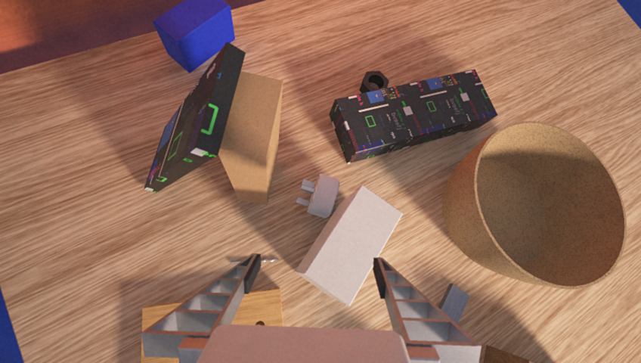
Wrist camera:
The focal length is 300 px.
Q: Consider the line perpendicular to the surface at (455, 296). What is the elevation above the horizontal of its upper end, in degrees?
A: 90
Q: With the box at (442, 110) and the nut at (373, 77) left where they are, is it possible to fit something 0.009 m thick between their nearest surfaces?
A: nope
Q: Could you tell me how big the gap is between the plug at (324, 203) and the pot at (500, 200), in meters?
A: 0.127
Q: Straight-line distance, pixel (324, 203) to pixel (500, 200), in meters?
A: 0.239
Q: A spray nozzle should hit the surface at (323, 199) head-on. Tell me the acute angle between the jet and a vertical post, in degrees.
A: 3
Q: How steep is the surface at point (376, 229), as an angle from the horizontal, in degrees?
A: 0
